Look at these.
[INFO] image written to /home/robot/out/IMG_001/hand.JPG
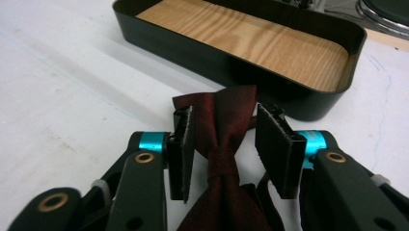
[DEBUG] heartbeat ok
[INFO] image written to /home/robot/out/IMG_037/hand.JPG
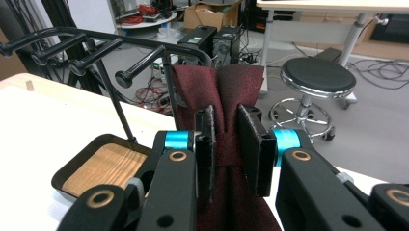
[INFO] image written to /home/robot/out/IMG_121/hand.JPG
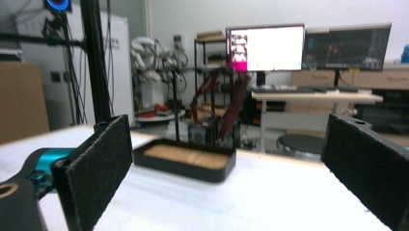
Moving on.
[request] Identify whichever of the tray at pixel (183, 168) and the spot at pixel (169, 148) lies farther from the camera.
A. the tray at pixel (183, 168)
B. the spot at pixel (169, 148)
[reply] B
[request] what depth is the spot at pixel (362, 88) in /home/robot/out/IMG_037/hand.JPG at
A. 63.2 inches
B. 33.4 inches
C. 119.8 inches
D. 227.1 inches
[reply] A
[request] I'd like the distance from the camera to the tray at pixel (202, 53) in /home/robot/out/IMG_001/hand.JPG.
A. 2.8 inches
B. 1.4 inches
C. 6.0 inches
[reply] C
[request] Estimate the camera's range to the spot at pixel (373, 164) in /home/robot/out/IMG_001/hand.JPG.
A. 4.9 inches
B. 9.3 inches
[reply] A
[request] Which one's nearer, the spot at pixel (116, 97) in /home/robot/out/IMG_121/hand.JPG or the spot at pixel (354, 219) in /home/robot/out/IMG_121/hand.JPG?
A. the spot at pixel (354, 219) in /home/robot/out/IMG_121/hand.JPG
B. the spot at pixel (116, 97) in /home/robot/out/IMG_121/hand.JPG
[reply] A
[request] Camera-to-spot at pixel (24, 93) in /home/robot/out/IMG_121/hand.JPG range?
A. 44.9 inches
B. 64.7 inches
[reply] B
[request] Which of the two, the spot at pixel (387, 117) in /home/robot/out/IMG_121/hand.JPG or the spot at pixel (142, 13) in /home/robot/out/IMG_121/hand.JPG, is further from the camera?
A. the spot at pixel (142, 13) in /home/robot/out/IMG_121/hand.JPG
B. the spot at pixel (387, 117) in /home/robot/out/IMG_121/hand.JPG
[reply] A
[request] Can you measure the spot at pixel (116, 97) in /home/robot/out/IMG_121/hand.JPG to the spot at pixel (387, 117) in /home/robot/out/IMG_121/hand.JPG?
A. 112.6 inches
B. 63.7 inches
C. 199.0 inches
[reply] A
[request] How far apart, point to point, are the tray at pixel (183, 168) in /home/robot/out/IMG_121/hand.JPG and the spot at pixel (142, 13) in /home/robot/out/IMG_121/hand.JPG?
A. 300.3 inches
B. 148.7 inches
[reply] B
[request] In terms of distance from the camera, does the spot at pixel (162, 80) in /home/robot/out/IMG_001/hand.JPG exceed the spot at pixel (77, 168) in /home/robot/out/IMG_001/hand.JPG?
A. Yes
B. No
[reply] A
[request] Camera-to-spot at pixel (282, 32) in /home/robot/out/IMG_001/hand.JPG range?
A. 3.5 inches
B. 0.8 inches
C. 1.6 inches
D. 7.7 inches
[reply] D
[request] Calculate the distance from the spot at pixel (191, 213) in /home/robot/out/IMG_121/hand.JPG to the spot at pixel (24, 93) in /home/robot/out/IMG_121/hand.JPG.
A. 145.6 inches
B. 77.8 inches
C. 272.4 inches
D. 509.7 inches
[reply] B
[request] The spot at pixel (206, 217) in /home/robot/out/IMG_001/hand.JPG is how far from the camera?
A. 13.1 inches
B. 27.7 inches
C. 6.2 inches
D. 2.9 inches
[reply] D
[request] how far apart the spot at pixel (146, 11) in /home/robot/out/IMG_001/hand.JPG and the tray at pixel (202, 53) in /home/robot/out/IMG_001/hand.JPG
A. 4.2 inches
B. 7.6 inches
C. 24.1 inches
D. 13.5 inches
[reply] A
